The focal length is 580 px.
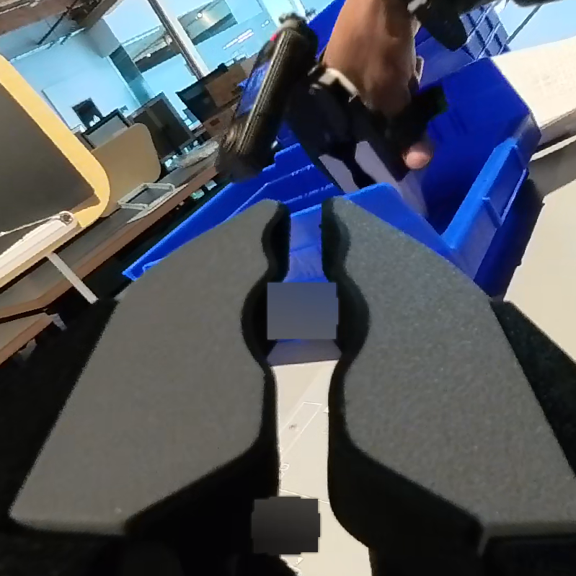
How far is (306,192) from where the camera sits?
0.611 m

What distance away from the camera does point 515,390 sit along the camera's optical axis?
0.257 ft

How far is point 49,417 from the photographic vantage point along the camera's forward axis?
7.7cm

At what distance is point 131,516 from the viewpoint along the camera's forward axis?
0.065 meters

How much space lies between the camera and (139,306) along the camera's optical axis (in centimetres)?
9.4

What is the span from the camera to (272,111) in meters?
0.391

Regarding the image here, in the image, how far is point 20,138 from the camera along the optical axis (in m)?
0.600

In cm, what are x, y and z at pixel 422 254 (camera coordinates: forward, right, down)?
(10.6, 2.5, -0.7)

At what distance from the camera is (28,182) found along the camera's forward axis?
59.3cm

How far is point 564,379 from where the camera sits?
8.0cm
